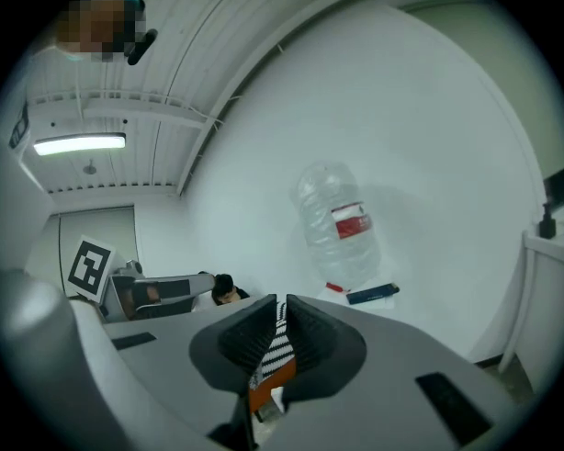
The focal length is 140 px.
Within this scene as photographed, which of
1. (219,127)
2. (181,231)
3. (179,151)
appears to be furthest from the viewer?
(181,231)

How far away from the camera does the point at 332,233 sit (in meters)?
0.438

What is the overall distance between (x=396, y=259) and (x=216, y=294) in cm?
125.3

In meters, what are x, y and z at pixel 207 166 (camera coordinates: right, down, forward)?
(-1.052, -0.827, 1.736)

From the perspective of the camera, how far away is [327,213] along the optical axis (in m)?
0.446

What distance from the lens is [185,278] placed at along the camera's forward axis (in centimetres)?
14.8

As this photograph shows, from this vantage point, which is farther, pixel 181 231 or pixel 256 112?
pixel 181 231

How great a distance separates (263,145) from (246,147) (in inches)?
9.00

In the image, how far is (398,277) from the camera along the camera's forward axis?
0.516 meters

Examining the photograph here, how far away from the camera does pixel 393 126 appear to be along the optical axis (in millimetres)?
456

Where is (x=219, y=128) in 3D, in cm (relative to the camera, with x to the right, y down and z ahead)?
(-77.0, -120.7, 143.6)

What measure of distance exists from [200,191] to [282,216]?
165.6 centimetres

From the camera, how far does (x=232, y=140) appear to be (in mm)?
1275

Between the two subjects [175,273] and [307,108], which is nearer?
[307,108]

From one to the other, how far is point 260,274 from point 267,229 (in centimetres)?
42.3

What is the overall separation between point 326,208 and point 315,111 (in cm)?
68.8

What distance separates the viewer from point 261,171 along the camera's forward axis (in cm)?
104.8

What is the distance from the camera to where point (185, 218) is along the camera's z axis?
101.01 inches

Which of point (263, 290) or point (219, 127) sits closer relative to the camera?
point (263, 290)

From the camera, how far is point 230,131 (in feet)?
4.278

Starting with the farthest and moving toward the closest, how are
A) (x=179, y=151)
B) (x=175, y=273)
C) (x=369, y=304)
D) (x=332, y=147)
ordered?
(x=175, y=273)
(x=179, y=151)
(x=332, y=147)
(x=369, y=304)

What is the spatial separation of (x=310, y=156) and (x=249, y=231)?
0.785 metres

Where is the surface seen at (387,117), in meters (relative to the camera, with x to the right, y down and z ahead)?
(0.497, -0.517, 0.463)
